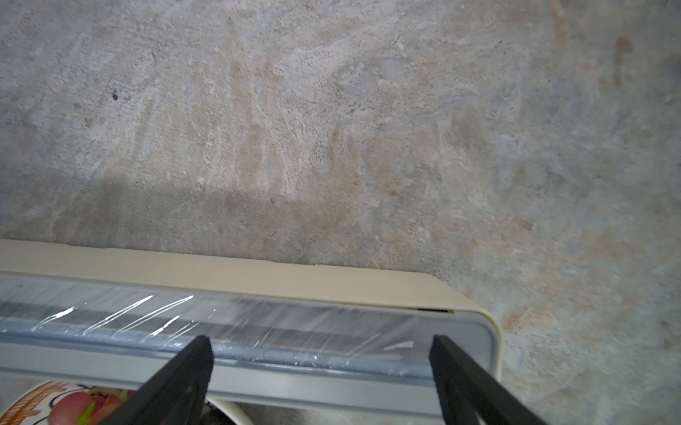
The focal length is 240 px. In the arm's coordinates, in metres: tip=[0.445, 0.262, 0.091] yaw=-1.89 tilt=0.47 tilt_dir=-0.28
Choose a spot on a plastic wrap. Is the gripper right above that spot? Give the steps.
Plastic wrap: pixel (147, 332)
Going straight down, the gripper lands at: (329, 287)
Offset right in the image ≈ -0.091 m
Offset up in the image ≈ -0.006 m
Image right, in the arm's axes = (cos(yaw), sin(yaw)) = (cos(-1.89), sin(-1.89)) = (-0.314, -0.949)
Image up, in the arm's axes = (-sin(yaw), cos(yaw)) = (0.949, -0.314)
Move = offset right × image right + offset up × image up = -0.091 × (-0.314, -0.949) + (-0.006) × (0.949, -0.314) = (0.023, 0.088) m
New position = tip + move = (0.445, 0.262) + (0.023, 0.088) = (0.468, 0.350) m
Length of the move = √(0.023² + 0.088²) = 0.091 m
Lined up (within 0.02 m)? 0.091 ≥ 0.02, so no
